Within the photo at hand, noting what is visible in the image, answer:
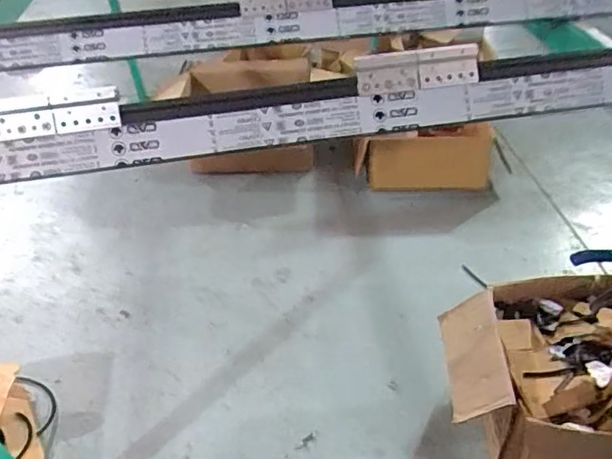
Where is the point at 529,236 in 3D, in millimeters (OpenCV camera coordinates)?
(704, 22, 1727)

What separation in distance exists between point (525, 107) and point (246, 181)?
1.44 meters

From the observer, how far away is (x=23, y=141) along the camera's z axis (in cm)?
68.2

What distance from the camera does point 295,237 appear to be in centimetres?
181.8

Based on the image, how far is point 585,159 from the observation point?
2122mm

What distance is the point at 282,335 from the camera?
61.19 inches

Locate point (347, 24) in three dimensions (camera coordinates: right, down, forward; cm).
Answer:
(7.1, -35.0, 93.9)

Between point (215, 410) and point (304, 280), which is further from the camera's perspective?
point (304, 280)

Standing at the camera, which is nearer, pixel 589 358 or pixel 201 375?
pixel 589 358

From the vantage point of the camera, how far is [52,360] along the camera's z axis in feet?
5.10

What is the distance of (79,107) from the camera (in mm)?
677

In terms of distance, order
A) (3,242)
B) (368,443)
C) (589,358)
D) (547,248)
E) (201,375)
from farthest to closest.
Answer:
(3,242)
(547,248)
(201,375)
(368,443)
(589,358)

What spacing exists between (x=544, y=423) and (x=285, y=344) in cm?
71.5

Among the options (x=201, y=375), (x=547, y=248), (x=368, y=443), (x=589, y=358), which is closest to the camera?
(x=589, y=358)

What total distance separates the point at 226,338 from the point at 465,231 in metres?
0.84

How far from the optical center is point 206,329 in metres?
1.63

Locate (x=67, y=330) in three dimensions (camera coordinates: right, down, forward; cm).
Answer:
(-71.9, 30.5, 165.5)

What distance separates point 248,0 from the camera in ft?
3.02

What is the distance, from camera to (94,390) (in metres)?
1.50

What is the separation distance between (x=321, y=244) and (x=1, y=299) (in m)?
1.04

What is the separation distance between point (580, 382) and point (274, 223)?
1.09 m

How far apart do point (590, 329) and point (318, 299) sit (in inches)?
29.66

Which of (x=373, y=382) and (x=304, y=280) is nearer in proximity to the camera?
(x=373, y=382)
